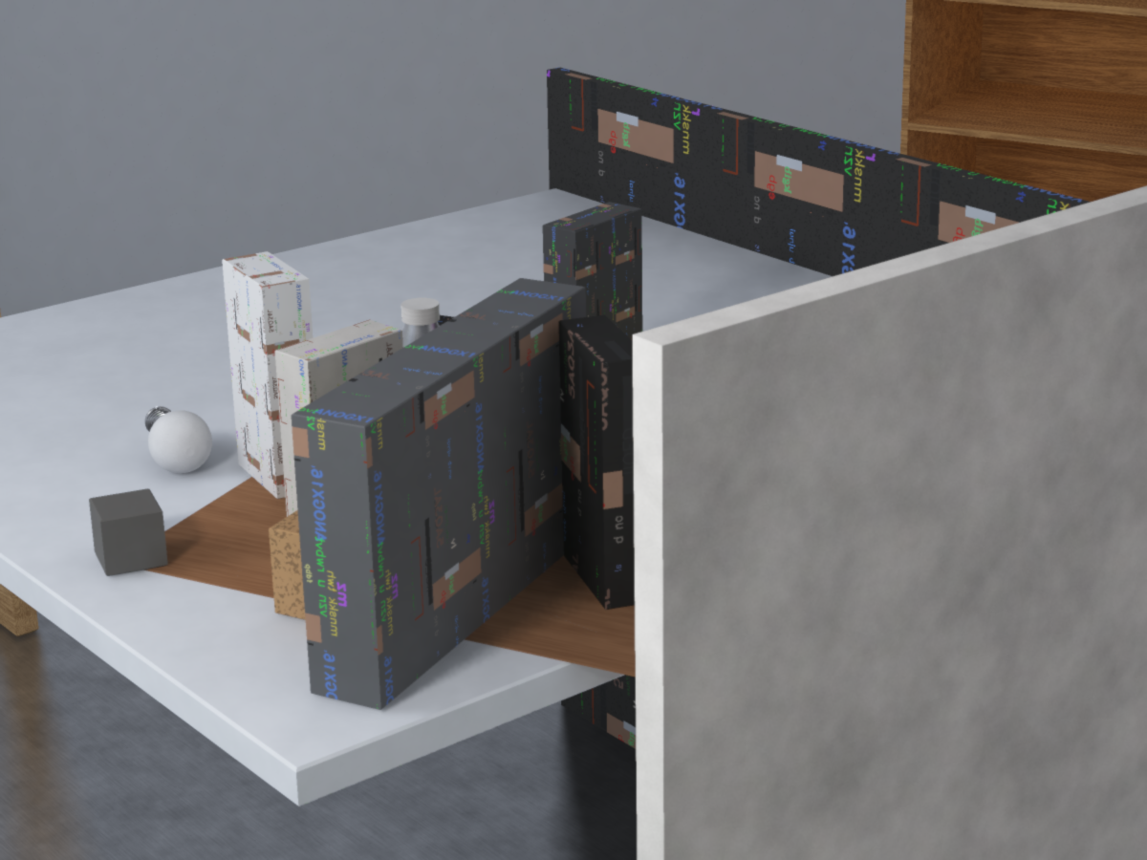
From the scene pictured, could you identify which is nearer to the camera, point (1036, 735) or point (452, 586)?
point (1036, 735)

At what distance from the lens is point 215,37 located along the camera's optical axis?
4.325 m

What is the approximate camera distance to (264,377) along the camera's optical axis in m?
1.750

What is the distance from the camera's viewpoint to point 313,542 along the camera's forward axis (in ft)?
4.690

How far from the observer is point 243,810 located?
8.788 ft

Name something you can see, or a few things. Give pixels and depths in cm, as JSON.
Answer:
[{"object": "box", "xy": [254, 337], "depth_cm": 175.1}, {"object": "bulb", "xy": [178, 439], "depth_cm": 180.9}]

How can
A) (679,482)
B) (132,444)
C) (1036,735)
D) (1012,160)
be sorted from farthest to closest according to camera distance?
(1012,160) → (132,444) → (1036,735) → (679,482)

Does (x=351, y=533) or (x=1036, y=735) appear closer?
(x=1036, y=735)

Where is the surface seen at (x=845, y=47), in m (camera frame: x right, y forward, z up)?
(0.577, 4.693, 0.813)

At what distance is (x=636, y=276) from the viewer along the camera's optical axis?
1971 mm

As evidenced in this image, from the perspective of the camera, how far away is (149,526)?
1.650 metres

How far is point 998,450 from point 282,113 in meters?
3.420

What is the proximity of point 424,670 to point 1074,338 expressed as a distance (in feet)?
1.760

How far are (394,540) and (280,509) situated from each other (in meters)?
0.349

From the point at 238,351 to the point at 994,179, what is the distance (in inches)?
30.24

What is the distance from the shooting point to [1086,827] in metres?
1.309

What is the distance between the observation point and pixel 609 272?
1.940 meters

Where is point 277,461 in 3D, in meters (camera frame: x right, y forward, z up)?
(-0.237, 1.769, -0.025)
